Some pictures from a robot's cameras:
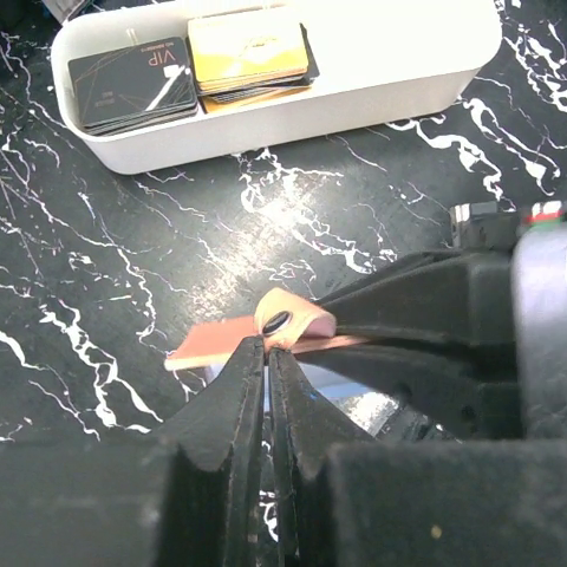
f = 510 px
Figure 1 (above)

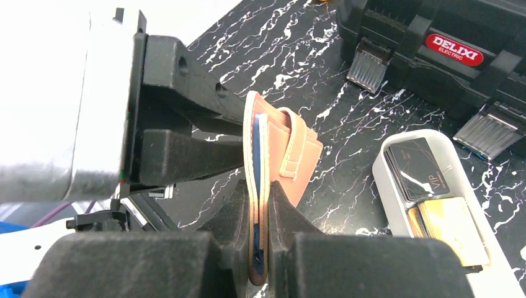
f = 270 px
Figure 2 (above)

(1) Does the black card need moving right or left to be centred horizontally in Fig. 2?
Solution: left
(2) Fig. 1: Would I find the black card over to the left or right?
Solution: left
